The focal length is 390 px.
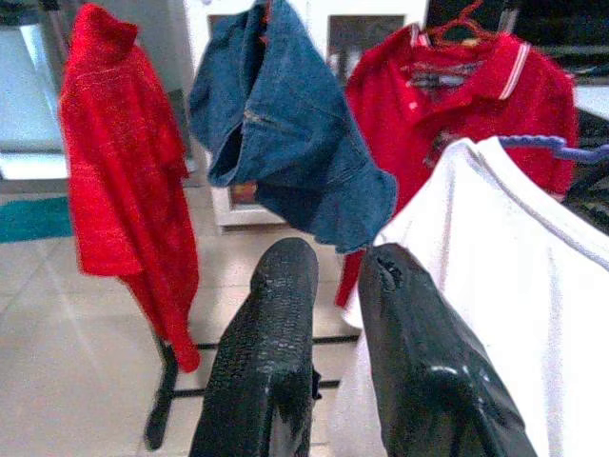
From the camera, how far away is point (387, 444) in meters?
0.073

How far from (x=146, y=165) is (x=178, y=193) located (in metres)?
0.122

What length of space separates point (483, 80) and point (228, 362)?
2.140 ft

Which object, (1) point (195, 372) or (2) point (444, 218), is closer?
(2) point (444, 218)

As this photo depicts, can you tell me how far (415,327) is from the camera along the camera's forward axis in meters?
0.066

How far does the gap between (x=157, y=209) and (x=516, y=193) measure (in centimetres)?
56.9

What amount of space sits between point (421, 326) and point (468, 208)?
0.286 metres

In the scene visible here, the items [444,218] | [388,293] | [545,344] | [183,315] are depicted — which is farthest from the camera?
[183,315]

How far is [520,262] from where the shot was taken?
0.289 m

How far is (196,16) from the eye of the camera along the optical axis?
1046mm

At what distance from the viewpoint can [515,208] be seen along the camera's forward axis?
0.297 meters

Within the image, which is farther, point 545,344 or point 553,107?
point 553,107

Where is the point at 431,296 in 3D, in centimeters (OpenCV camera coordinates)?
(2.3, 1.3, 7.1)

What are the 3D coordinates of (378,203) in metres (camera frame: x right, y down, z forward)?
(0.116, -0.041, 0.622)

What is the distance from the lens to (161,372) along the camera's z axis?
960 mm

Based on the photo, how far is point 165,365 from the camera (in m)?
0.938

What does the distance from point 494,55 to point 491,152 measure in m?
0.367

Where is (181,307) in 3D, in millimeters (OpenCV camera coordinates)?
(-262, 165, 799)

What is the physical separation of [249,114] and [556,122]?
44.9cm

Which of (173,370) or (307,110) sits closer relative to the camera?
(307,110)

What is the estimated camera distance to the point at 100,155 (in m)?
0.530

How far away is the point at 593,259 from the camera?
0.830 feet

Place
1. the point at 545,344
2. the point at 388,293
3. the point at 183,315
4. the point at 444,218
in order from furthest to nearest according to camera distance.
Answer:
the point at 183,315 > the point at 444,218 > the point at 545,344 > the point at 388,293
